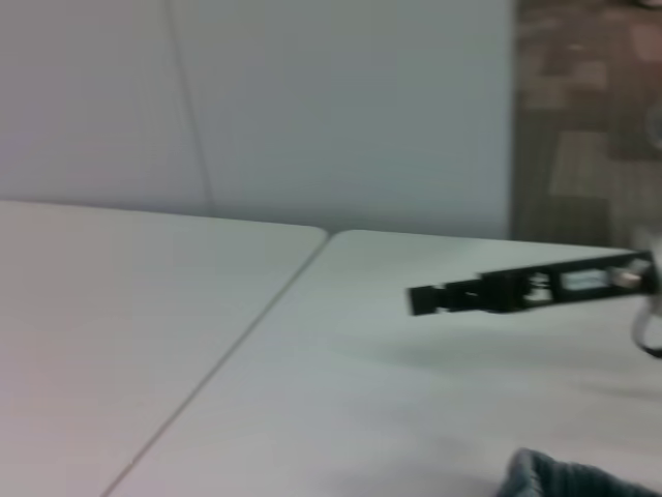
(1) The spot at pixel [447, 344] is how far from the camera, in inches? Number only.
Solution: 21
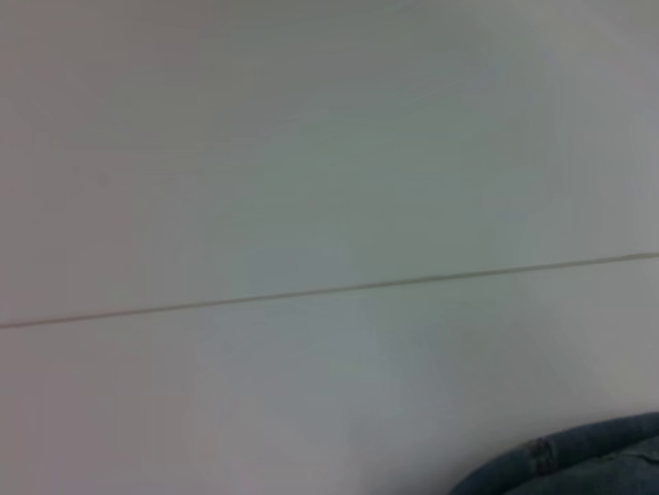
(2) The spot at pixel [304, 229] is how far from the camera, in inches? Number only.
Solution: 16
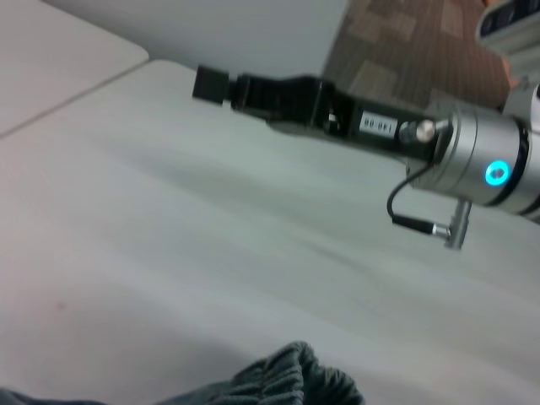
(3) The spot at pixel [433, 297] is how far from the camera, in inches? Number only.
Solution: 17
